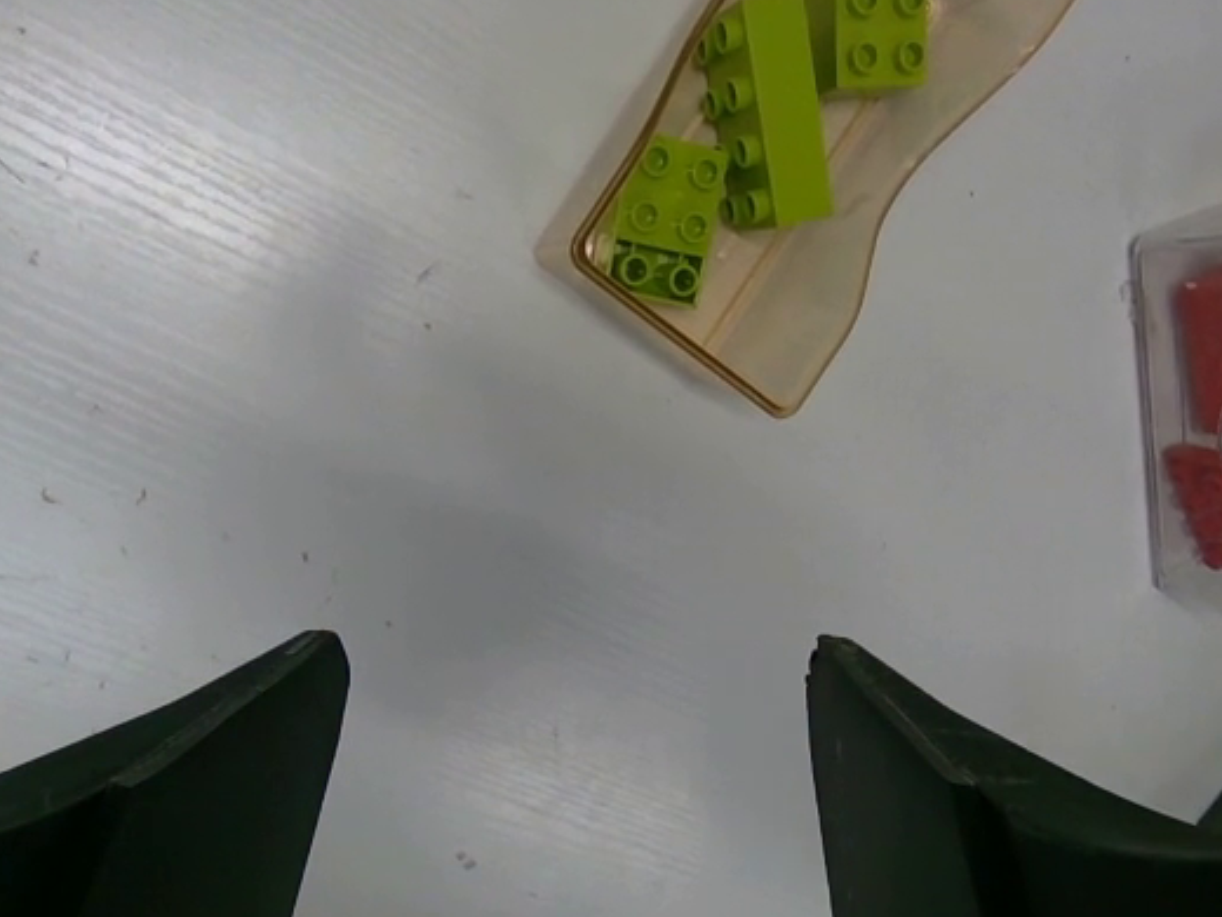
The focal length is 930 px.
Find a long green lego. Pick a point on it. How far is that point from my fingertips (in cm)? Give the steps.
Where the fingertips would meet: pixel (557, 657), depth ≈ 14.9 cm
Long green lego: pixel (753, 50), depth ≈ 26.1 cm
Forward = object depth - fingertip depth = 26.1 - 14.9 = 11.2 cm
Right of the fingertips ≈ 5.1 cm
Down from the fingertips ≈ -16.0 cm
Total distance = √(forward² + right² + down²) = √(11.2² + 5.1² + (-16.0)²) = 20.2 cm
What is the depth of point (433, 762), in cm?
33.2
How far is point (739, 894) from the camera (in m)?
0.387
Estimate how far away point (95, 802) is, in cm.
8.1
